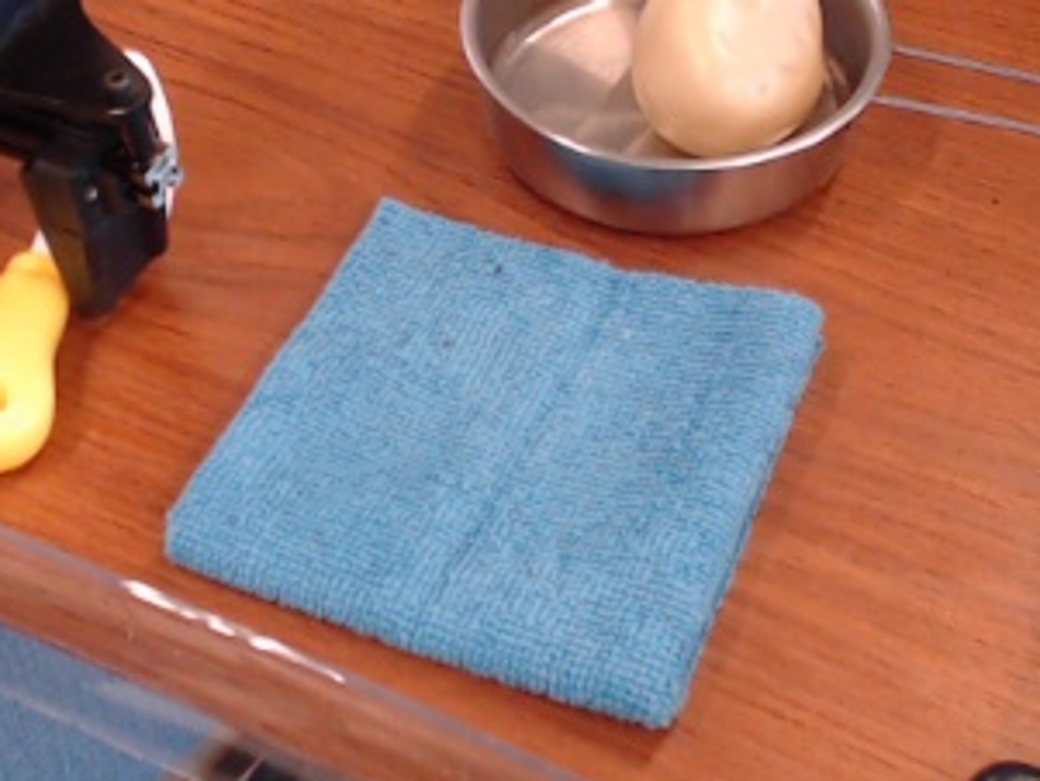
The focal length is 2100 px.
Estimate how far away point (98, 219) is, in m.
0.427
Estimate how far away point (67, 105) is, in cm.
41.1
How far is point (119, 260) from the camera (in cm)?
45.4
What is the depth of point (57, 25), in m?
0.427
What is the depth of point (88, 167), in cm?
41.9
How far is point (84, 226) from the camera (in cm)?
42.7
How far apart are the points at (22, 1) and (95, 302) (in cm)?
6.7
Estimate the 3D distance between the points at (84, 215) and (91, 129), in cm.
1.8
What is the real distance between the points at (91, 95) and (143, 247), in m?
0.058
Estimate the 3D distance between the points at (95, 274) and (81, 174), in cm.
3.0
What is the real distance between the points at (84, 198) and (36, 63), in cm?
2.8
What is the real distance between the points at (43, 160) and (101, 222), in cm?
1.8
